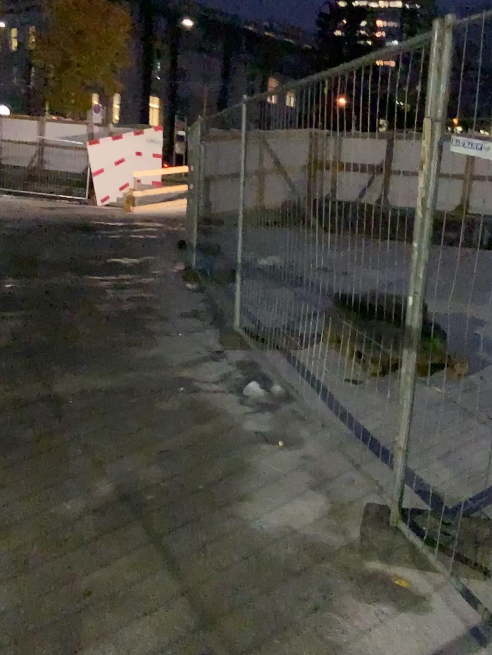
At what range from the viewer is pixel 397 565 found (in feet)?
9.49

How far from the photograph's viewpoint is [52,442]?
3981 mm

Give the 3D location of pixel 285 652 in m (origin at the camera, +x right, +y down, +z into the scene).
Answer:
(0.12, 1.01, 2.37)

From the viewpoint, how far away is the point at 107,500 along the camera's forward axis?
3.35 metres

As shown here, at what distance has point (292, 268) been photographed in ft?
15.8

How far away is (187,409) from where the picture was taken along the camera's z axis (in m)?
4.54

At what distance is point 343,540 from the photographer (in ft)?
10.1

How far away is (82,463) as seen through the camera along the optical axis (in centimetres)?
372

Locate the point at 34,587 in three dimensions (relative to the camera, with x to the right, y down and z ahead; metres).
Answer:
(-0.73, 0.90, 2.67)

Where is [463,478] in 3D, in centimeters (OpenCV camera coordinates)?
(106, 74, 372)

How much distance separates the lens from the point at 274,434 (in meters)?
4.22

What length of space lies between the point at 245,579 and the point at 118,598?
0.46 metres

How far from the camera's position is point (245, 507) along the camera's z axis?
3348mm
